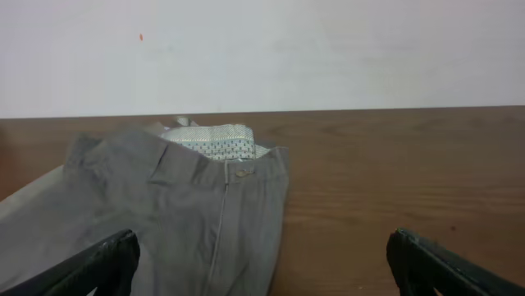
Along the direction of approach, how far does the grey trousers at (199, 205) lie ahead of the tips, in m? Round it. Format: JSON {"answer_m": 0.16}
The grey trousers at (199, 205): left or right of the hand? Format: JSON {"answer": "left"}
